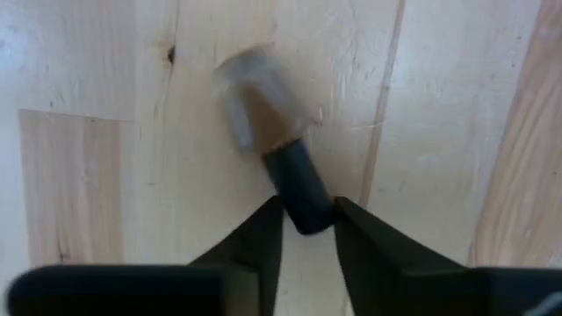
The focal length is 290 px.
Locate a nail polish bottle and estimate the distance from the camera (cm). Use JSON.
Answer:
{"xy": [259, 104], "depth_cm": 9.8}

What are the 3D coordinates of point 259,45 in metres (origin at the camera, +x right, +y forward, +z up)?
(-0.008, 0.098, 0.040)

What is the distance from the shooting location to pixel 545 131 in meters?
0.101

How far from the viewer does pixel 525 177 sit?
10.5 cm

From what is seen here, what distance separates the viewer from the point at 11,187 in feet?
0.371

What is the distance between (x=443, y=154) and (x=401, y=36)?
0.148ft

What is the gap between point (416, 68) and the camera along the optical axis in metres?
0.098

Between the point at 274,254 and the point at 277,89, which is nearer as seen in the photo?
the point at 274,254

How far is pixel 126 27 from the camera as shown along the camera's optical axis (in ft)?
0.323

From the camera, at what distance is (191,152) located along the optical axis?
0.352 feet

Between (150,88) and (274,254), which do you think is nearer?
(274,254)

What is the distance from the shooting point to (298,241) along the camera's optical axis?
0.114m

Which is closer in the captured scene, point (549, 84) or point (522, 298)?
point (522, 298)

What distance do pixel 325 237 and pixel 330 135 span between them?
0.041 meters

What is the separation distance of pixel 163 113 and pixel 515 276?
0.346ft

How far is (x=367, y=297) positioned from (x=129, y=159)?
0.095 meters

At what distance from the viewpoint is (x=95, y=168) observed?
11.0cm

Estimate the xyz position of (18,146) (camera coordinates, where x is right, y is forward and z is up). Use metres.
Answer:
(-0.102, 0.109, 0.005)
